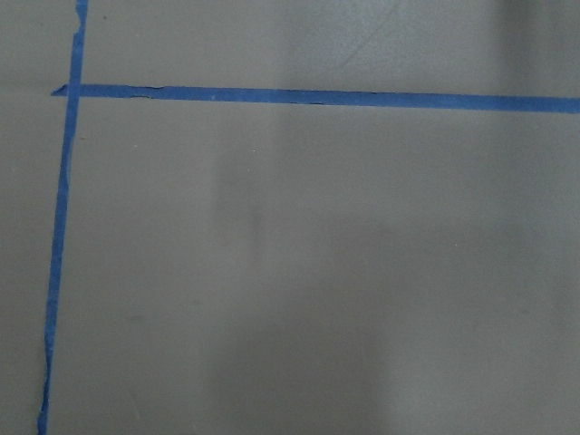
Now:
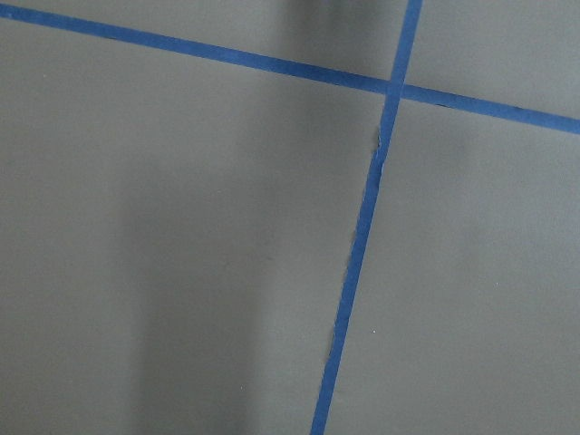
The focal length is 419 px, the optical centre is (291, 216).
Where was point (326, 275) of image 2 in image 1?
out of view
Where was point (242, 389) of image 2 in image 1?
out of view
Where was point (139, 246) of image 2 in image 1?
[369, 313]
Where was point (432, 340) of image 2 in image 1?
out of view
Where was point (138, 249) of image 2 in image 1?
[369, 317]
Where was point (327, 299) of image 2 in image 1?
out of view
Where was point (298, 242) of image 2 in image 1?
[551, 289]
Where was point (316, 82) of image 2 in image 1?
[544, 114]
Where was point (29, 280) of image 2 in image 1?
[254, 364]
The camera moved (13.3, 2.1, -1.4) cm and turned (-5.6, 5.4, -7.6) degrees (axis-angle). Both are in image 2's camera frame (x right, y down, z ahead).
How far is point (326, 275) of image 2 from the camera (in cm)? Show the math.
Same point in image 1: out of view, so can't triangulate
Estimated depth ≈ 31.0 cm
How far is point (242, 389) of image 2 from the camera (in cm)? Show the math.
Same point in image 1: out of view, so can't triangulate
Estimated depth ≈ 31.9 cm
